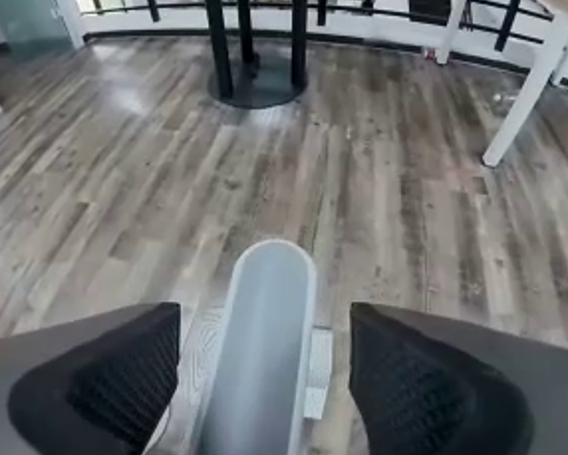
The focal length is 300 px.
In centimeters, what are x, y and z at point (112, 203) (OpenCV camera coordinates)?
(-67.6, -7.3, 108.2)

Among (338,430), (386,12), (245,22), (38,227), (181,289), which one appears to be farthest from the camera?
(386,12)

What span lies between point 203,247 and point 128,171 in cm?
51.9

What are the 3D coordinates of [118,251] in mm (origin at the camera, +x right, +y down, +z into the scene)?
(-576, 102, 981)

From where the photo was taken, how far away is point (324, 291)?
92.9cm

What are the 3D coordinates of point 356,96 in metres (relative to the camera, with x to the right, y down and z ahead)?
(0.384, -0.659, 1.423)

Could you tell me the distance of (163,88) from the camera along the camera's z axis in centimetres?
148.0

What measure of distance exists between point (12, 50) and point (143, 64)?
1713 millimetres

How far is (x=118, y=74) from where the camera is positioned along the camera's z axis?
1586mm

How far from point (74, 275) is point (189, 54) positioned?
1.513 m

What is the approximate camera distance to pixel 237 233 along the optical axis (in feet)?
3.367

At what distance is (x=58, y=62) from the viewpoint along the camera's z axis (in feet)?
5.716

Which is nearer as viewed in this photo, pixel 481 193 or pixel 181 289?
pixel 181 289

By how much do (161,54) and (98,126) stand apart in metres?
0.762

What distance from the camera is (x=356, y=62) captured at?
1.594m

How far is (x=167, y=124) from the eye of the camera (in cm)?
132.2

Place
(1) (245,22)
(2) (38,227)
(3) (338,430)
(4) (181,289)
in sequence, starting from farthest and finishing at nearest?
1. (1) (245,22)
2. (2) (38,227)
3. (4) (181,289)
4. (3) (338,430)

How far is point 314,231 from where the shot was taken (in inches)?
40.59

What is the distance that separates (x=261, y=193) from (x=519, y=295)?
38.14 inches

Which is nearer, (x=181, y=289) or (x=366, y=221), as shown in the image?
(x=181, y=289)

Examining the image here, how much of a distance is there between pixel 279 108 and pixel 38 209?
3.926 ft

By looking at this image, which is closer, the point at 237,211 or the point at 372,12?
the point at 237,211

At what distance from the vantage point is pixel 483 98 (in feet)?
4.682
